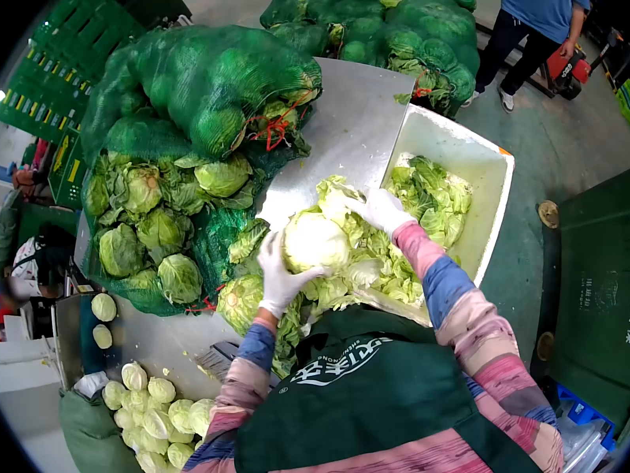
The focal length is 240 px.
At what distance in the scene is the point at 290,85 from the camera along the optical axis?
480 millimetres

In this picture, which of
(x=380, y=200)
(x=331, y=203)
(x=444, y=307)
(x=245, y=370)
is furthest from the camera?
(x=331, y=203)

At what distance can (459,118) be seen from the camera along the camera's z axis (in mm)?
1337

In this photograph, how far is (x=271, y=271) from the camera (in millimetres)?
462

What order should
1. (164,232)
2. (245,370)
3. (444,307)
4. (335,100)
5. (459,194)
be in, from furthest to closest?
(459,194) → (335,100) → (164,232) → (245,370) → (444,307)

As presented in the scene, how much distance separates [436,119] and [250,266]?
2.468 ft

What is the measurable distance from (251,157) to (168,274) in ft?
1.257

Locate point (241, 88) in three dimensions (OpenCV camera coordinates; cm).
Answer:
(-15.7, -30.7, 41.7)

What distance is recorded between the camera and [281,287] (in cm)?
44.0

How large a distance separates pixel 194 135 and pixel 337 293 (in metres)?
0.494

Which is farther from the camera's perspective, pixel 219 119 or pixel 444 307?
pixel 219 119

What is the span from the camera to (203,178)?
21.92 inches

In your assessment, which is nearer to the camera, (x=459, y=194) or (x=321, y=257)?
(x=321, y=257)

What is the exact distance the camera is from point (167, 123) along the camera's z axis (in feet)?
1.831

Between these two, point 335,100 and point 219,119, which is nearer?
point 219,119

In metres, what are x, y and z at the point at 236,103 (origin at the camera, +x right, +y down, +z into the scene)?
(-0.167, -0.278, 0.430)

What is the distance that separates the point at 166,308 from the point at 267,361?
0.400m

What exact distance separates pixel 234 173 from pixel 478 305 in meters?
0.577

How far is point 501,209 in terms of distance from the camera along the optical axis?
0.597 meters

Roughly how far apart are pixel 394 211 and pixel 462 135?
0.532 metres

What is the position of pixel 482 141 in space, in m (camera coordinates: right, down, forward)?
(0.561, -0.326, 0.626)

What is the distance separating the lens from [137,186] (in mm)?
489

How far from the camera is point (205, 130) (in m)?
0.440
